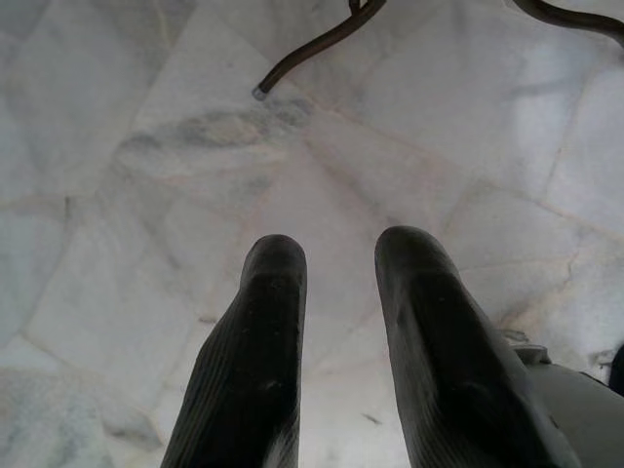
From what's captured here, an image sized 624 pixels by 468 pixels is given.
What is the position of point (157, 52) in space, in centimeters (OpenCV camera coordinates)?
(-32.6, -37.8, 82.3)

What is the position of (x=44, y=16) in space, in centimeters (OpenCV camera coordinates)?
(-59.7, -48.2, 87.8)

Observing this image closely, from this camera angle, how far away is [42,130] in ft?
2.788

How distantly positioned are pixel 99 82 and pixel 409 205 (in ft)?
2.278

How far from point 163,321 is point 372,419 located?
40.2cm

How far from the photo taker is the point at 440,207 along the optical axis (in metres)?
0.655

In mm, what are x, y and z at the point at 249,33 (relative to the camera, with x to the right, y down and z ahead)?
(-128, -392, 775)

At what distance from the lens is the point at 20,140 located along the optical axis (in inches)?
33.70

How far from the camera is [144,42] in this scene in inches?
32.82

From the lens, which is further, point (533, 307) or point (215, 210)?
point (215, 210)

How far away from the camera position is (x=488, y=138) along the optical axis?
25.90 inches

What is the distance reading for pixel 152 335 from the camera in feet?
2.371

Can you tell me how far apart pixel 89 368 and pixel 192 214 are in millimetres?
349

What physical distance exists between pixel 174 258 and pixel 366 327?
36.7 cm

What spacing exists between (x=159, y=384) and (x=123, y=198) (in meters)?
0.361

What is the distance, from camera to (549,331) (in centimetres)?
60.7

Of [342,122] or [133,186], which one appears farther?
[133,186]

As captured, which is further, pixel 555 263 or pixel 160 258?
pixel 160 258

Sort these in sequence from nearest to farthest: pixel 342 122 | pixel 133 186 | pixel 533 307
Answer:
pixel 533 307 < pixel 342 122 < pixel 133 186

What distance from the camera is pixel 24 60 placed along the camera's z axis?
87.4cm

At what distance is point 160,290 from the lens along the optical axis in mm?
730

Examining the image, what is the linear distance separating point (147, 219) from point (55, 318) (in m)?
0.273

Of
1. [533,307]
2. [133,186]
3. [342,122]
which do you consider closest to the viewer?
[533,307]
